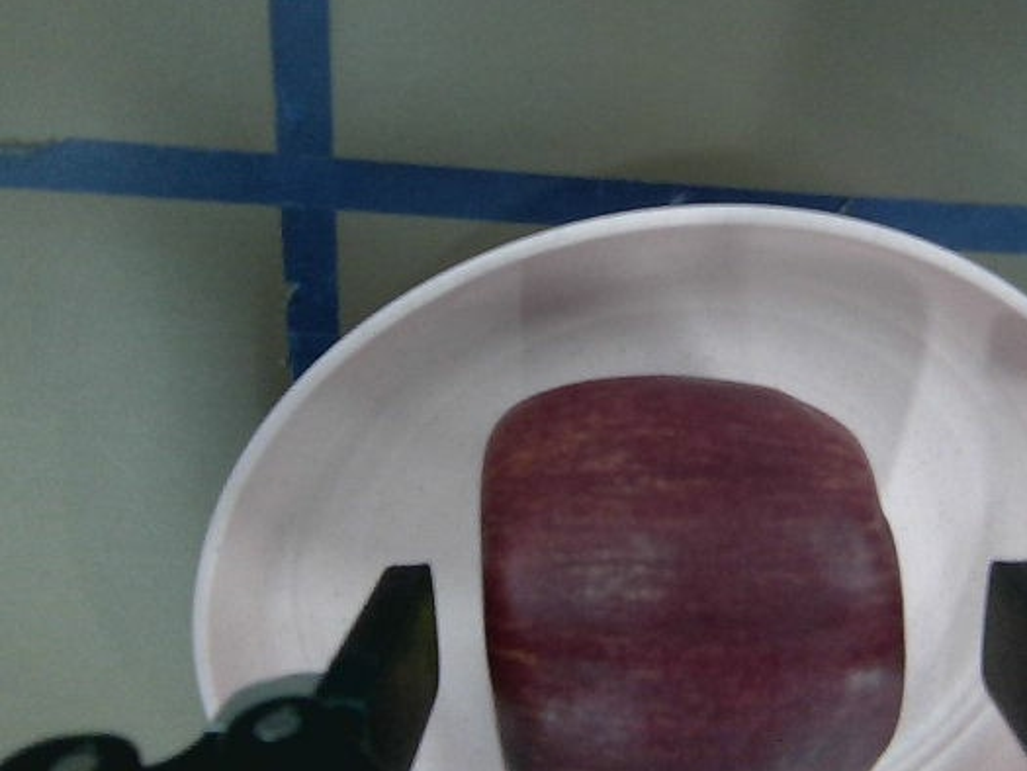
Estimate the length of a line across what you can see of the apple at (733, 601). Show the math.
Real size ≈ 6.0 cm
Edges: (486, 612), (901, 595)
Apparent size = √((901 - 486)² + (612 - 595)²) = 415 px
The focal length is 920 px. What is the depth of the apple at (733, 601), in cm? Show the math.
Depth = focal length · real size / apparent size = 920 · 6.0 / 415 = 13.3 cm
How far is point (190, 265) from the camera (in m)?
0.175
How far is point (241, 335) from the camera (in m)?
0.182
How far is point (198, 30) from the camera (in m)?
0.158
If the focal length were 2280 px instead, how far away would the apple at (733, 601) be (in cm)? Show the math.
Depth = focal length · real size / apparent size = 2280 · 6.0 / 415 = 33.0 cm
